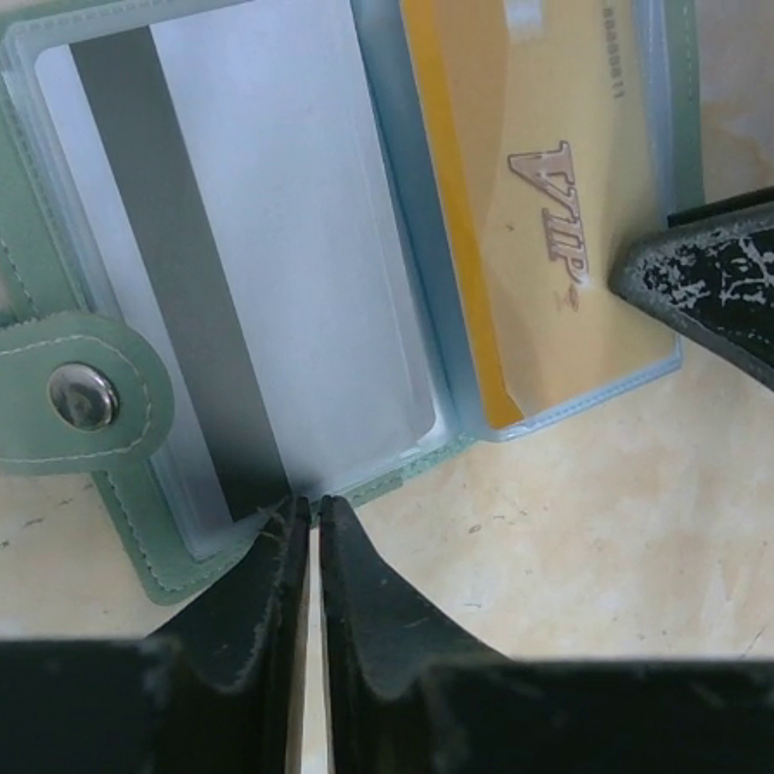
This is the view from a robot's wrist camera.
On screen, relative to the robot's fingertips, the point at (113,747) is lower.
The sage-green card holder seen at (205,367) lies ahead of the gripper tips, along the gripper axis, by 1.1 centimetres.
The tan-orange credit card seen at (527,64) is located 9.6 centimetres from the end effector's fingertips.
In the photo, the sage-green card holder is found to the left of the gripper.
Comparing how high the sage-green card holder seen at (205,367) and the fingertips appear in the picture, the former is higher.
